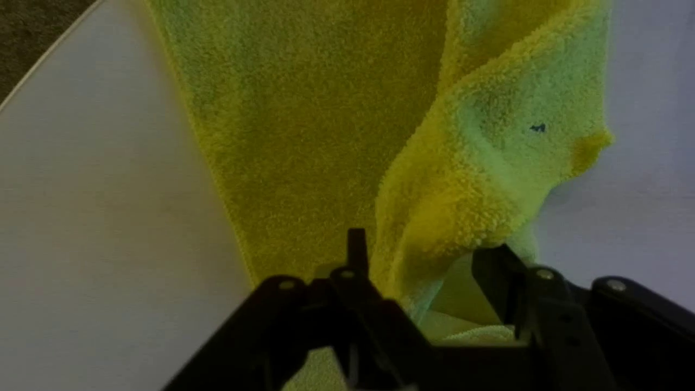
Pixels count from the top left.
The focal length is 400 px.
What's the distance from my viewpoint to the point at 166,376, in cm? roughly 27.8 centimetres
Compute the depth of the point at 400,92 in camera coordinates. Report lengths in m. roughly 0.201 metres
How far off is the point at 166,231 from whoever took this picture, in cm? roughly 23.5 centimetres
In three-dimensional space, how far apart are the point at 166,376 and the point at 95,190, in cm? roughly 14.0 centimetres
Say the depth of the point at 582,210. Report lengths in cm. roughly 22.5 centimetres
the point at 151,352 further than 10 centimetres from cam yes
